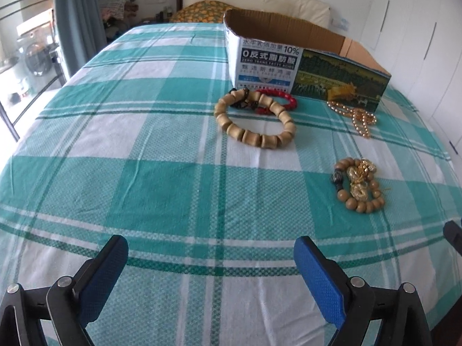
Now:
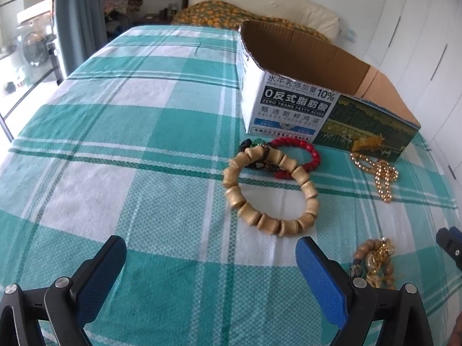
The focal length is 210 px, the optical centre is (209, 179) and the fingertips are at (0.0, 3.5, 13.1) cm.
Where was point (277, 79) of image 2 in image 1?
[250, 42]
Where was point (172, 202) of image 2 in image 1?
[176, 129]
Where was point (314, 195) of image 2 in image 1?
[290, 120]
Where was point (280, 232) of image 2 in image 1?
[261, 143]
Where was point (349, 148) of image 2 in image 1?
[325, 98]
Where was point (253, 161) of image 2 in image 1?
[237, 101]
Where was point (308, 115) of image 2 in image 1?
[281, 69]
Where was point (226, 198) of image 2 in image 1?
[217, 124]
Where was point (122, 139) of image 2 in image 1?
[135, 98]
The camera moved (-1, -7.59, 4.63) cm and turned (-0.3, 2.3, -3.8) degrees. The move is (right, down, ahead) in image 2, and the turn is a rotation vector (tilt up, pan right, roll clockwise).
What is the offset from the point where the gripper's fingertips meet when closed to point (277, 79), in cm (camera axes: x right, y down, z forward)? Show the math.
Same point in image 1: (250, 42)
Lens distortion: too large to triangulate
Depth by eye ≈ 17.4 cm
Right of the camera ≈ 6.4 cm
Down from the camera ≈ -9.3 cm
From the fingertips = (right, down, depth) − fingertips = (6.4, -9.3, 17.4) − (0.0, 3.5, 13.1) = (6.4, -12.8, 4.3) cm
If I closed now, would that point be between the fingertips? no
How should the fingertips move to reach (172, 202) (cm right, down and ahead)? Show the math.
Same point in image 1: (176, 129)
Lens distortion: small
With the camera's turn undone = (176, 129) rotated by (0.3, -2.3, 3.8) degrees = (171, 125)
Disparity in y = 125 − 202 = -77 px
Pixels from centre = 125 − 179 = -54 px
Depth = (focal length × move down − pixels from centre × move ahead) ÷ disparity = (210 × (-7.59) − (-54) × 4.63) ÷ (-77) = (-1593.9 − (-250.02)) ÷ (-77) = -1343.88 ÷ (-77) = 17.5 cm
Right of the camera = (x − centre x) × depth ÷ focal length = (172 − 209) × 17.5 ÷ 210 = -3.1 cm
Down from the camera = (y − centre y) × depth ÷ focal length = (202 − 179) × 17.5 ÷ 210 = 1.9 cm
From the fingertips = (right, down, depth) − fingertips = (-3.1, 1.9, 17.5) − (0.0, 3.5, 13.1) = (-3.1, -1.6, 4.4) cm
If I closed now, would that point be between the fingertips? no
